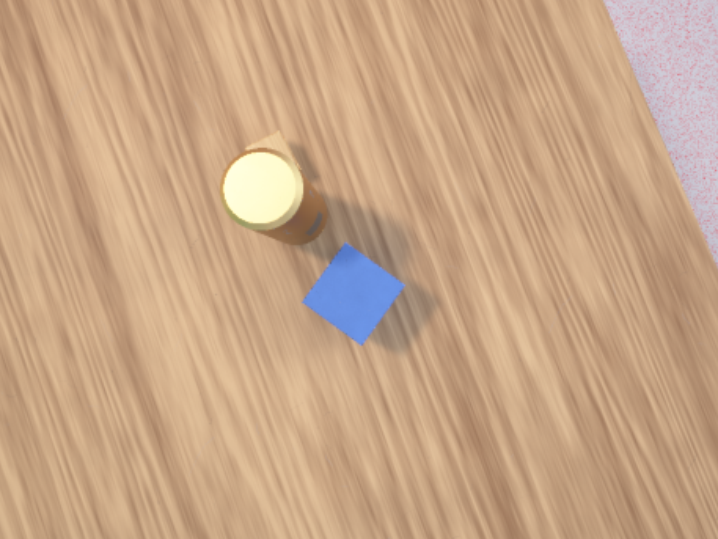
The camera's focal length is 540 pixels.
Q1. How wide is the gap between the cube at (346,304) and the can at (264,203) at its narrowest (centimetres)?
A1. 2.8

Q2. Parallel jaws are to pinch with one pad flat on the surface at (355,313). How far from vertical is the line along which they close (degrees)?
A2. 0

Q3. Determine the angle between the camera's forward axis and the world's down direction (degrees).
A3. 4

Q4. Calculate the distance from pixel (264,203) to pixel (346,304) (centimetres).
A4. 11.1

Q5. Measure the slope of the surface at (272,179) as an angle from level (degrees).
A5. 0

